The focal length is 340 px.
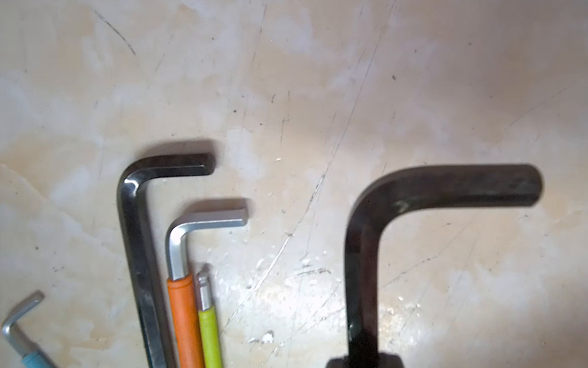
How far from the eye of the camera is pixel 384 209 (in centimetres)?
7.2

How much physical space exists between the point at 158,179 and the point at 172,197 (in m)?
0.010

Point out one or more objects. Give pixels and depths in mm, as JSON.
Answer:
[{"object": "black hex key", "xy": [397, 197], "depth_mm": 71}]

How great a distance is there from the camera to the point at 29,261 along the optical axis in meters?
0.206

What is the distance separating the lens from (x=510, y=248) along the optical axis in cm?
15.5

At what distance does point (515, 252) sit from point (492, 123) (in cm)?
6.2

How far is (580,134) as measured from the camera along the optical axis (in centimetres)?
14.0

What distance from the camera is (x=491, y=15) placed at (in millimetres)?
141

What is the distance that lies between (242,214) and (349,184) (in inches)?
2.15

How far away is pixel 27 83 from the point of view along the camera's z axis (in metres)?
0.189

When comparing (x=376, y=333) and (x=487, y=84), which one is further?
(x=487, y=84)

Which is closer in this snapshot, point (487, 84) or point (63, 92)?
point (487, 84)

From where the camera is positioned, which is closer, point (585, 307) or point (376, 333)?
point (376, 333)

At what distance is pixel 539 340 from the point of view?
6.26 inches

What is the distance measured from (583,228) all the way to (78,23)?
258 mm

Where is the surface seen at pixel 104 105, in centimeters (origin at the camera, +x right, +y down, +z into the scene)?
(-8.8, -3.5, 18.4)

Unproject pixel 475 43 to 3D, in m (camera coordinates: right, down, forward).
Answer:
(0.083, -0.060, 0.144)

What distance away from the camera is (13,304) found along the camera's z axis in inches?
8.38
